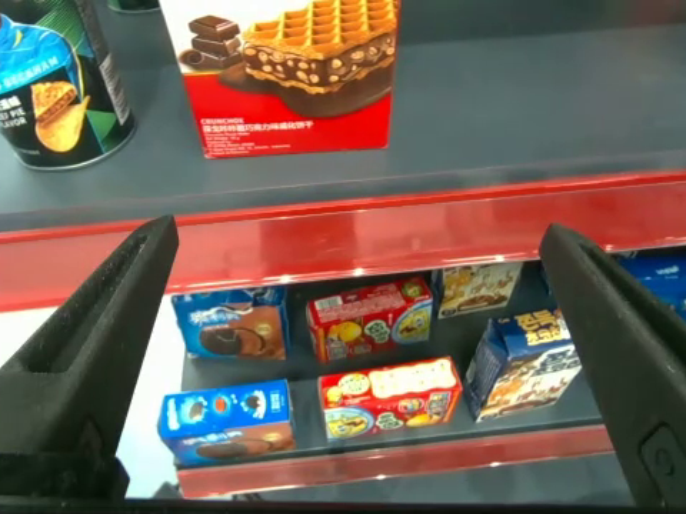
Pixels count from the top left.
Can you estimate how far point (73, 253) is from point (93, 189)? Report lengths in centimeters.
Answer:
About 3.4 centimetres, straight-line.
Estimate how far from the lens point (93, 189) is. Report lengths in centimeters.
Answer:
About 22.7 centimetres from the camera.
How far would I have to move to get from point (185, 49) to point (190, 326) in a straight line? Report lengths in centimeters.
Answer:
Looks like 42.4 centimetres.
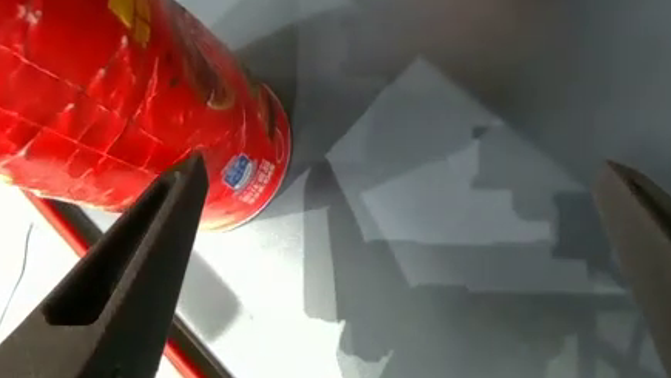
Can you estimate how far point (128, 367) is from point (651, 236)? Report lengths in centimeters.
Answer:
About 9.8 centimetres, straight-line.
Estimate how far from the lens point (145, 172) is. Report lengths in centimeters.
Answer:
About 13.3 centimetres from the camera.
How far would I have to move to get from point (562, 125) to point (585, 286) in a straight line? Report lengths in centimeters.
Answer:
Looks like 6.6 centimetres.
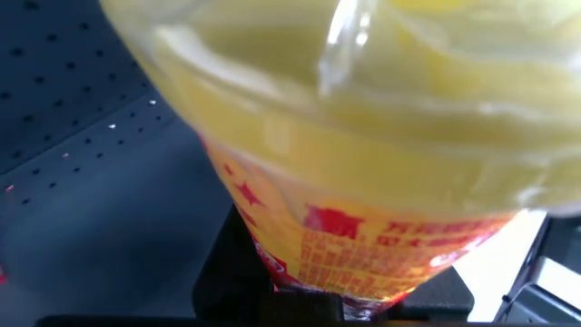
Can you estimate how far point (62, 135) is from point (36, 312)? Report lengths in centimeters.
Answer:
About 14.8 centimetres, straight-line.
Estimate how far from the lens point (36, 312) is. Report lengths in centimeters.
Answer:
About 23.6 centimetres from the camera.
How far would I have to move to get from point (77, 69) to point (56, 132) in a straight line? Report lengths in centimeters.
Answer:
Looks like 6.0 centimetres.
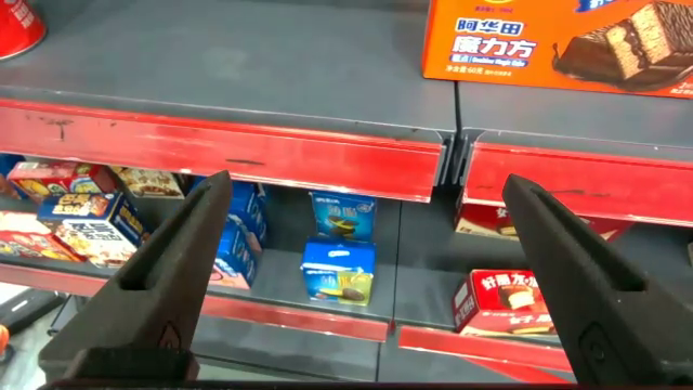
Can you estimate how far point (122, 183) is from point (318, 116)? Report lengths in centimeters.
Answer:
About 57.2 centimetres, straight-line.
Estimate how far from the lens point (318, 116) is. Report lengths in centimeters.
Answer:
About 22.6 centimetres from the camera.
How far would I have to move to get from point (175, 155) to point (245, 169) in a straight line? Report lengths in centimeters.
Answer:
Looks like 4.9 centimetres.
